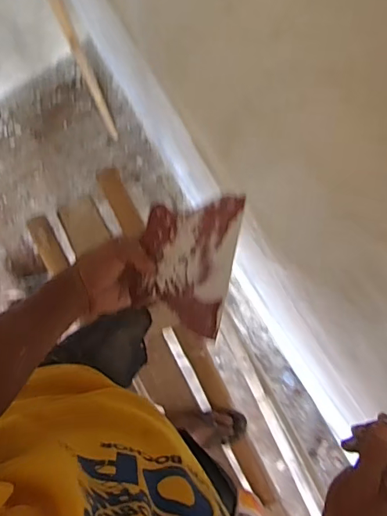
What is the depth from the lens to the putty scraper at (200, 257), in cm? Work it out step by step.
Edge pixels: (230, 193), (202, 337)
Actual span across the line of sight ≈ 17.6 cm
Span in the image = sqrt((230 - 202)^2 + (337 - 193)^2) = 147 px
Focal length ≈ 460 px
Distance = focal length * actual span / span in the image = 460 * 17.6 / 147 = 55.1 cm
